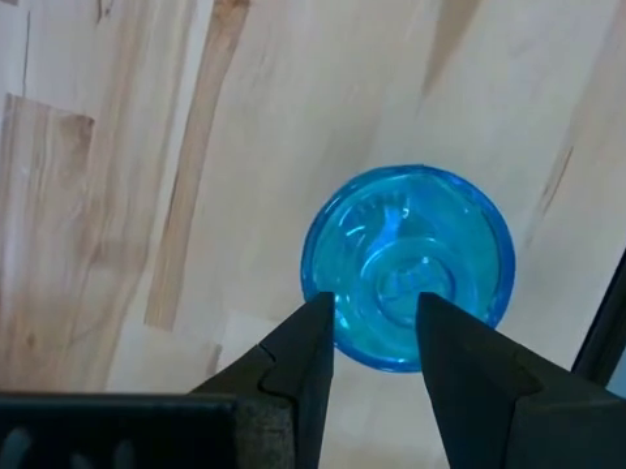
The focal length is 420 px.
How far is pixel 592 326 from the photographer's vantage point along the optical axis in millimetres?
216

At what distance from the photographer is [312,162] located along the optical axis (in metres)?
0.209

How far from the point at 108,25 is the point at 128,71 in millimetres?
22

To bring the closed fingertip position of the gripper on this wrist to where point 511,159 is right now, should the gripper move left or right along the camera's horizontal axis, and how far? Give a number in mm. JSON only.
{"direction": "right", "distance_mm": 79}

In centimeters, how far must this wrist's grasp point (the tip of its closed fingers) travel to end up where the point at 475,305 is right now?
3.4

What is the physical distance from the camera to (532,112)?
0.195 meters

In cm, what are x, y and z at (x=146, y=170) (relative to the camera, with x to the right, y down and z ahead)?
(-8.2, -3.2, 21.6)

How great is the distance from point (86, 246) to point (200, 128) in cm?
8.7

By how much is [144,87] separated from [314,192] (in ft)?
0.314

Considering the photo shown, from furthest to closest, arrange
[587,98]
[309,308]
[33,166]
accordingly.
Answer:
[33,166], [587,98], [309,308]

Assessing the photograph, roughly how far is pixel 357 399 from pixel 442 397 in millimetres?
158

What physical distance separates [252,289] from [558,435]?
18.7 centimetres

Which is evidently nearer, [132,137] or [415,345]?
[415,345]

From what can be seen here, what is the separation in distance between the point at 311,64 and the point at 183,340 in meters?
0.158

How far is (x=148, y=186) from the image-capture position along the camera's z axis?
218mm

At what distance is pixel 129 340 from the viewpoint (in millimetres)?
236

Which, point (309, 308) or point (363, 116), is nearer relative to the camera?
point (309, 308)

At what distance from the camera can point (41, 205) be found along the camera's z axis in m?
0.225

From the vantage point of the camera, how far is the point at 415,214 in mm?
127

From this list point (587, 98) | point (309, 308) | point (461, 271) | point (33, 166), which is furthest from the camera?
point (33, 166)

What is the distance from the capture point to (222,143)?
21.1 centimetres

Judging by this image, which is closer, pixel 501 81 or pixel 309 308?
pixel 309 308

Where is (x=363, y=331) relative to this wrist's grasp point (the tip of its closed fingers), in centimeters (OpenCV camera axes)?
(-0.3, 1.0, 2.0)

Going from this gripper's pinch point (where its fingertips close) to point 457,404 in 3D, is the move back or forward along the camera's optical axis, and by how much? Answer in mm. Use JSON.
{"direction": "back", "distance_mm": 31}

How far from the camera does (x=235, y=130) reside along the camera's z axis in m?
0.209

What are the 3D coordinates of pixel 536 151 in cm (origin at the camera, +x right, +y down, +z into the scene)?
(10.9, -4.0, 19.8)

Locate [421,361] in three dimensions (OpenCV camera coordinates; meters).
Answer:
(0.026, 0.030, 0.098)
